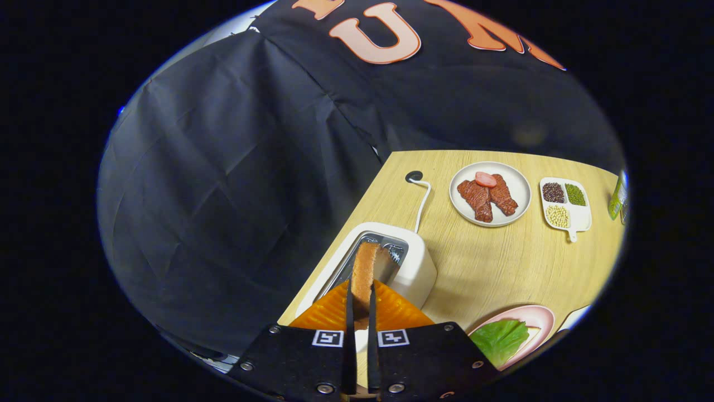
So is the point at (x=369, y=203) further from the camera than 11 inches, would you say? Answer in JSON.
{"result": true}
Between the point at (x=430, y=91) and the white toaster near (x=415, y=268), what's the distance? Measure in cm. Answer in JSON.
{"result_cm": 65.6}
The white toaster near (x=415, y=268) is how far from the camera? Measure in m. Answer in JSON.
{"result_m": 0.193}
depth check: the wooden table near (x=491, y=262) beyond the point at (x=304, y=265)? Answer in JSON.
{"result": false}
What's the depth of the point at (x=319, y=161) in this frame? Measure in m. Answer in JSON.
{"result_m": 0.843}
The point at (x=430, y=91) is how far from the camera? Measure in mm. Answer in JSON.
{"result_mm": 492}
